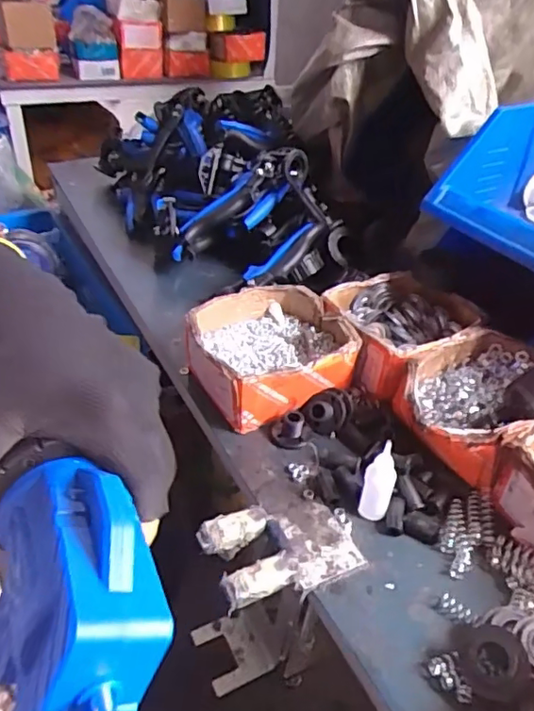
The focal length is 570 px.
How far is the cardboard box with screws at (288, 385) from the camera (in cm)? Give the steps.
Opposite edges: (199, 382), (341, 315)
True size ≈ 17.7 cm
Size in pixels = sqrt((341 - 199)^2 + (382 - 315)^2) = 157 px
Depth = focal length * true size / size in pixels = 570 * 17.7 / 157 = 64.3 cm
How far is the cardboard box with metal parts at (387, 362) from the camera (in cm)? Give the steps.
Opposite edges: (356, 385), (457, 295)
True size ≈ 16.2 cm
Size in pixels = sqrt((457 - 356)^2 + (385 - 295)^2) = 135 px
Depth = focal length * true size / size in pixels = 570 * 16.2 / 135 = 68.4 cm
